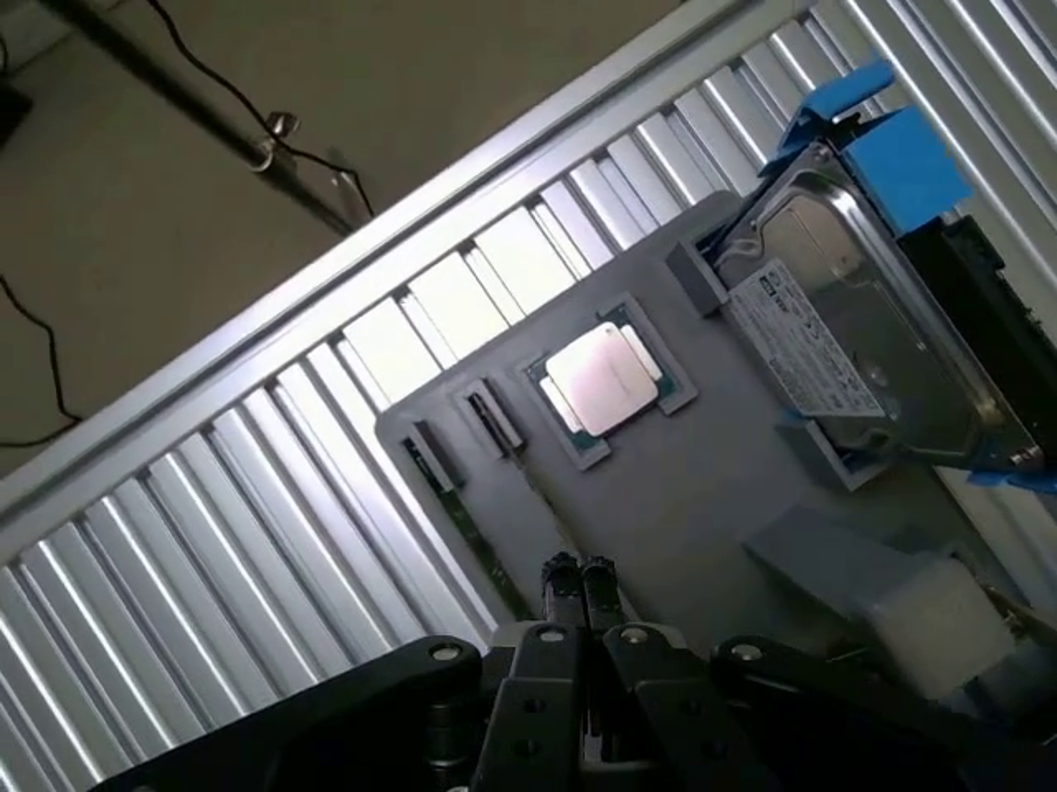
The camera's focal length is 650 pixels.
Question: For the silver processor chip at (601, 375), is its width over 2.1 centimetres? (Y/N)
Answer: Y.

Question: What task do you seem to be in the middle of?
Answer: Handling or sorting computer parts

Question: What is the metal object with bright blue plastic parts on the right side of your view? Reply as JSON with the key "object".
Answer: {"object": "hard drive"}

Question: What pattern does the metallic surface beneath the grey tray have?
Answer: Parallel ridges and grooves

